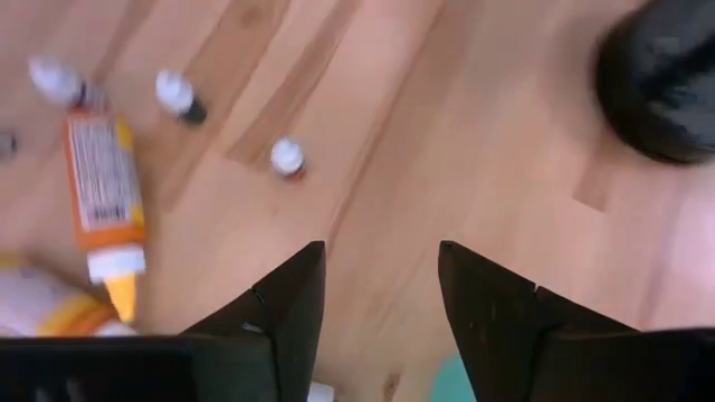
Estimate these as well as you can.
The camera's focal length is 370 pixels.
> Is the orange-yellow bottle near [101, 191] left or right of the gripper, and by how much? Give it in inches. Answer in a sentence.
To be in line with the orange-yellow bottle near [101, 191], the fingertips should slide 5.9 in left.
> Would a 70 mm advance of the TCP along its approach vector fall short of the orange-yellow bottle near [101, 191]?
yes
